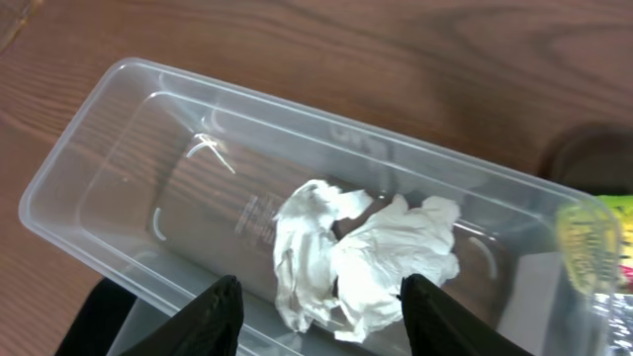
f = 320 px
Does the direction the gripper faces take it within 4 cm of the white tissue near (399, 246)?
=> No
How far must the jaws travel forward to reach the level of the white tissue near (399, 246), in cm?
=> 11.0
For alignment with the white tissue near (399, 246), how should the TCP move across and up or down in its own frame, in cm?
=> right 5.6 and down 6.9
